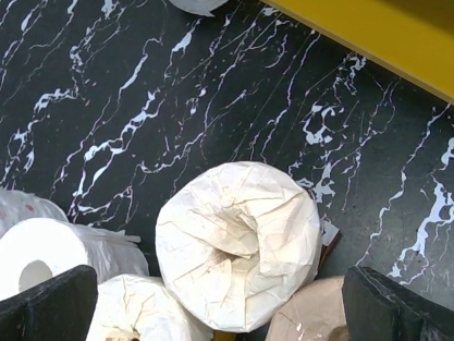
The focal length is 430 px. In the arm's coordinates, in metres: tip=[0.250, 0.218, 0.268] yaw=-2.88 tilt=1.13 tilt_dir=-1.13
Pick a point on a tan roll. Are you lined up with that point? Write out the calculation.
Tan roll: pixel (308, 340)
Where the gripper would land, going straight down: (297, 295)
Gap right in the image ≈ 0.006 m
Gap up in the image ≈ -0.028 m
Image right, in the arm's axes = (cos(yaw), sin(yaw)) = (cos(-2.88), sin(-2.88)) = (-0.966, -0.259)
Image up, in the arm's axes = (-sin(yaw), cos(yaw)) = (0.259, -0.966)
Move = gap right × image right + gap up × image up = 0.006 × (-0.966, -0.259) + (-0.028) × (0.259, -0.966) = (-0.013, 0.025) m
Target = tip + move = (0.250, 0.218) + (-0.013, 0.025) = (0.237, 0.243) m
Length of the move = √((-0.013)² + 0.025²) = 0.028 m
Lined up (within 0.02 m)? 0.028 ≥ 0.02, so no
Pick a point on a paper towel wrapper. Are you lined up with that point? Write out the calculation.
Paper towel wrapper: pixel (237, 240)
Where the gripper would land, going straight down: (297, 295)
Gap right in the image ≈ -0.043 m
Gap up in the image ≈ 0.040 m
Image right, in the arm's axes = (cos(yaw), sin(yaw)) = (cos(-2.88), sin(-2.88)) = (-0.966, -0.259)
Image up, in the arm's axes = (-sin(yaw), cos(yaw)) = (0.259, -0.966)
Move = gap right × image right + gap up × image up = -0.043 × (-0.966, -0.259) + 0.040 × (0.259, -0.966) = (0.052, -0.028) m
Target = tip + move = (0.250, 0.218) + (0.052, -0.028) = (0.302, 0.190) m
Length of the move = √(0.052² + (-0.028)²) = 0.059 m
Lined up (within 0.02 m)? 0.059 ≥ 0.02, so no
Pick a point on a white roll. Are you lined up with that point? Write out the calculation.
White roll: pixel (39, 248)
Where the gripper would land, going straight down: (297, 295)
Gap right in the image ≈ -0.221 m
Gap up in the image ≈ 0.044 m
Image right, in the arm's axes = (cos(yaw), sin(yaw)) = (cos(-2.88), sin(-2.88)) = (-0.966, -0.259)
Image up, in the arm's axes = (-sin(yaw), cos(yaw)) = (0.259, -0.966)
Move = gap right × image right + gap up × image up = -0.221 × (-0.966, -0.259) + 0.044 × (0.259, -0.966) = (0.225, 0.015) m
Target = tip + move = (0.250, 0.218) + (0.225, 0.015) = (0.475, 0.233) m
Length of the move = √(0.225² + 0.015²) = 0.225 m
Lined up (within 0.02 m)? 0.225 ≥ 0.02, so no
